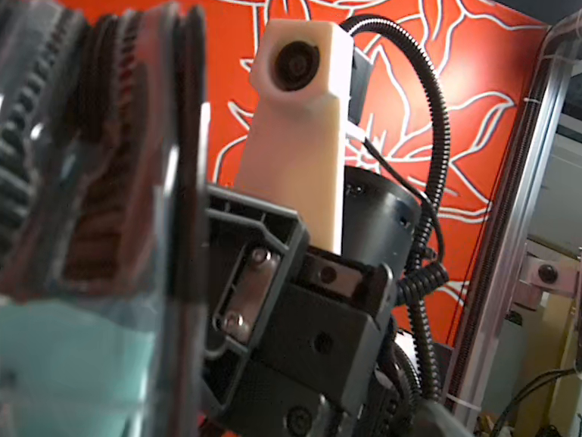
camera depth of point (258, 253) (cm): 15.6
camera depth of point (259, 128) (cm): 21.4
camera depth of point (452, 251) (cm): 82.5
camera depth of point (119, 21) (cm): 7.3
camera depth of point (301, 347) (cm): 16.9
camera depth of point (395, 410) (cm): 20.4
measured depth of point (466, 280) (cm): 82.9
